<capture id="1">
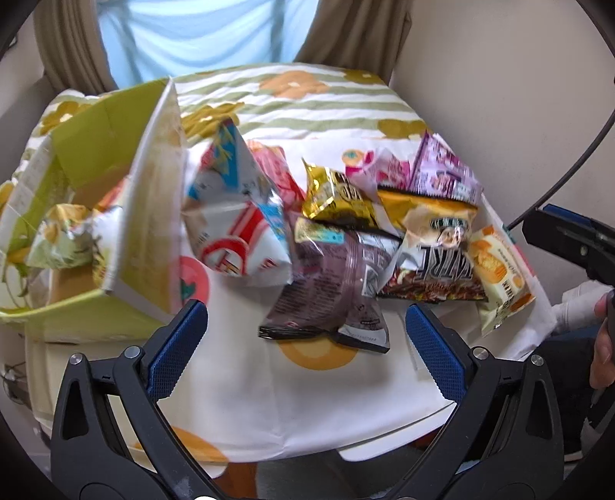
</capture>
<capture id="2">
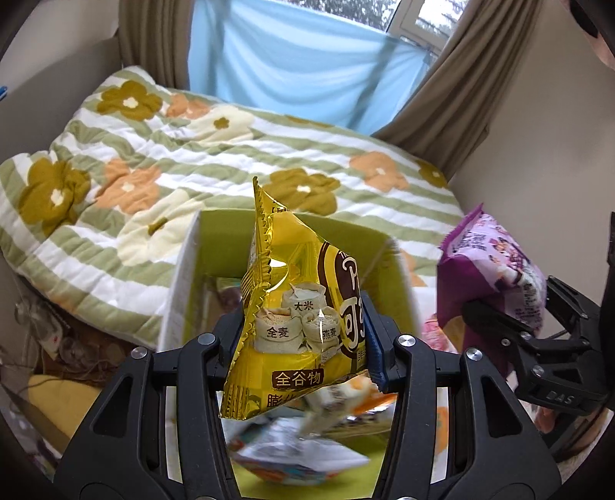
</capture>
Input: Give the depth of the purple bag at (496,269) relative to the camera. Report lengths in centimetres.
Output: 10.6
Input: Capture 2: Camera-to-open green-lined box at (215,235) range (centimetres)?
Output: 25.9
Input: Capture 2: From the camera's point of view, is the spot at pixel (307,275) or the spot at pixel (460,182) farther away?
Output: spot at pixel (460,182)
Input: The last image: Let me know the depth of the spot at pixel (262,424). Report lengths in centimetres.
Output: 18.0
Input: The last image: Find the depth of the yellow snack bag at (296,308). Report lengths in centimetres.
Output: 7.9
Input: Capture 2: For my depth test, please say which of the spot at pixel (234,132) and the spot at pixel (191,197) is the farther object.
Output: spot at pixel (234,132)
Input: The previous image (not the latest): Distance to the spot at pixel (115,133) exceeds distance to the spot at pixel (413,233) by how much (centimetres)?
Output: 6.7
